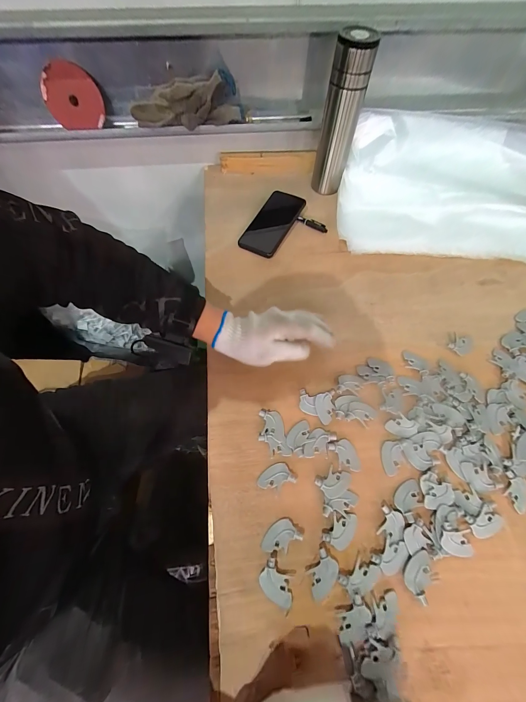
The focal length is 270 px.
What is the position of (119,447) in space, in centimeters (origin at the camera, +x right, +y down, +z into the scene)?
(-23.0, 15.4, 43.7)

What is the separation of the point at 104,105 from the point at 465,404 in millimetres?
818

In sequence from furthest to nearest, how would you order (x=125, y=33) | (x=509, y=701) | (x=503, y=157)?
(x=503, y=157) → (x=125, y=33) → (x=509, y=701)

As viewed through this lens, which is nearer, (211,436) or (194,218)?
(211,436)

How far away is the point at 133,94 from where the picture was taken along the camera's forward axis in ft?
1.744

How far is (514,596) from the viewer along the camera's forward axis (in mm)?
311

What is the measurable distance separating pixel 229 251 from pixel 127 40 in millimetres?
374

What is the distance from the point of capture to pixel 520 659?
28.9cm

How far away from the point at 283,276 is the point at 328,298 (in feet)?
0.297

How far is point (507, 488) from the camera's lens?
35.4cm

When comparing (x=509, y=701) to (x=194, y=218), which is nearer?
(x=509, y=701)

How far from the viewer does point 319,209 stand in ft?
1.989

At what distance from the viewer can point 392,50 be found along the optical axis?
54.4 cm

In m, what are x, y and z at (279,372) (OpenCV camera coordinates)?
(0.025, 0.032, 0.412)

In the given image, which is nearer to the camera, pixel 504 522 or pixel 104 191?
pixel 504 522

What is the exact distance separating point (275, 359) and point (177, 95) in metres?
0.553

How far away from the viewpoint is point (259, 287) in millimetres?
488

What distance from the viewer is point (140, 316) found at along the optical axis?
14.11 inches

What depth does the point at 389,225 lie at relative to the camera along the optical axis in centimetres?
54.2

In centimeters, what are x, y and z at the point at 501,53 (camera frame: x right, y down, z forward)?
(69.5, -86.5, 79.5)

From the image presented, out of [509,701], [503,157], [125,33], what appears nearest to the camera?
[509,701]

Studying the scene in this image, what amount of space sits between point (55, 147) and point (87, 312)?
39.0 centimetres

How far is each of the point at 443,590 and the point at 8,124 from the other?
1043 millimetres
